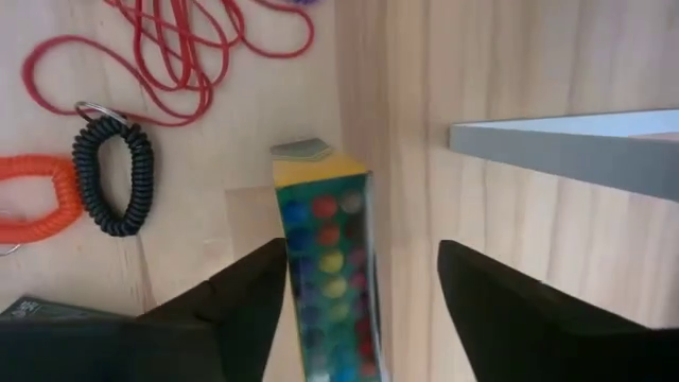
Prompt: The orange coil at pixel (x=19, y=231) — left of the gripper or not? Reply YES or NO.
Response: YES

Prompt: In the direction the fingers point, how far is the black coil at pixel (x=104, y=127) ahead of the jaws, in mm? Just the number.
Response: 59

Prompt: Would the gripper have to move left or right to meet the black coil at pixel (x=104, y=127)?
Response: left

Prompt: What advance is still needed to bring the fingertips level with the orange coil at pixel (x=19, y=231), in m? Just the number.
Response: 0.049

